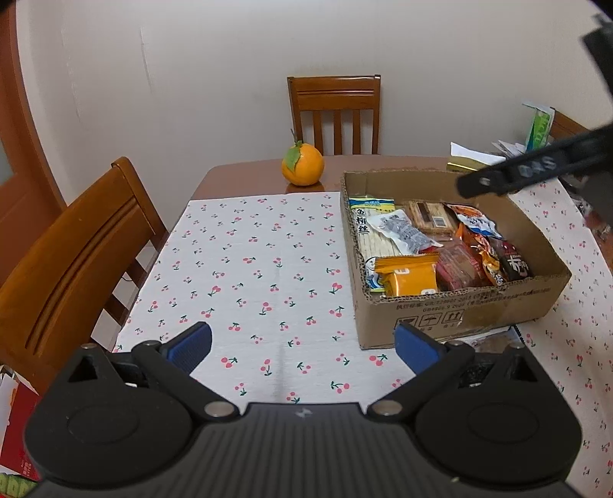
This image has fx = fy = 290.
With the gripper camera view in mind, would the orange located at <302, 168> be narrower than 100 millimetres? Yes.
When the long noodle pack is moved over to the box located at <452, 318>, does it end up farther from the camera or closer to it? Closer.
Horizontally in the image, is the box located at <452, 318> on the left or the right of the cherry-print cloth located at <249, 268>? Right.
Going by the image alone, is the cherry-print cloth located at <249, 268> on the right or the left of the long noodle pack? Left.
